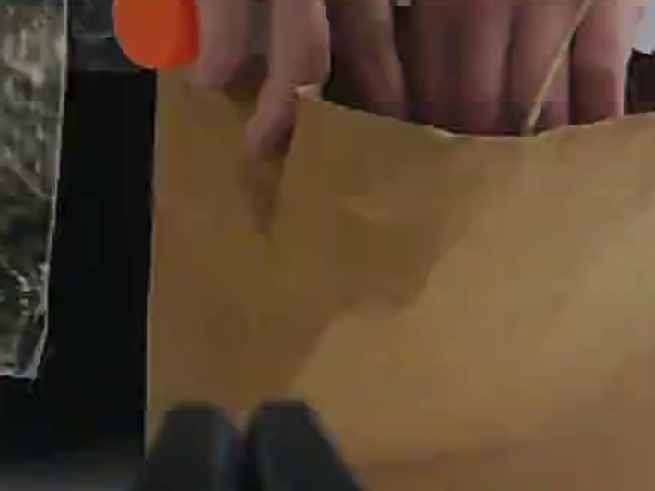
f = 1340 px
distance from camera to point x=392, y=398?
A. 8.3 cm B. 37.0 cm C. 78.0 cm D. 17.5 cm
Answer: B. 37.0 cm
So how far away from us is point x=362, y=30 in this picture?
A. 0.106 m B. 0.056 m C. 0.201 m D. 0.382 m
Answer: D. 0.382 m
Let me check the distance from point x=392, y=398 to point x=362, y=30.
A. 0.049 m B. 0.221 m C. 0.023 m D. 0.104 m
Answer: D. 0.104 m
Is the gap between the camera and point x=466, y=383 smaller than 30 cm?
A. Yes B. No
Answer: B. No
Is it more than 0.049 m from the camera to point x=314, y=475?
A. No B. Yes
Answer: B. Yes
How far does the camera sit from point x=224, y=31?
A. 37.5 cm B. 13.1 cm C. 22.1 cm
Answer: A. 37.5 cm
